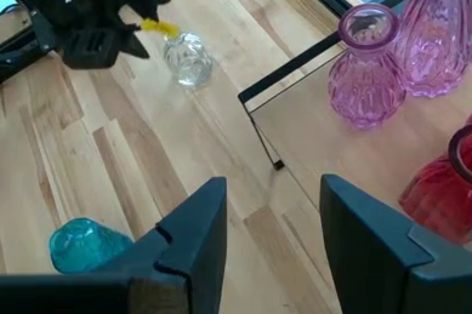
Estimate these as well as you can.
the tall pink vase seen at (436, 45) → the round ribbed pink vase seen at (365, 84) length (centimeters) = 6.1
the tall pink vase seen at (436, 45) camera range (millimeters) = 294
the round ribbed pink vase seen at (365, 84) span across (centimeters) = 5.0
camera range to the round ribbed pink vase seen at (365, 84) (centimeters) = 29.5
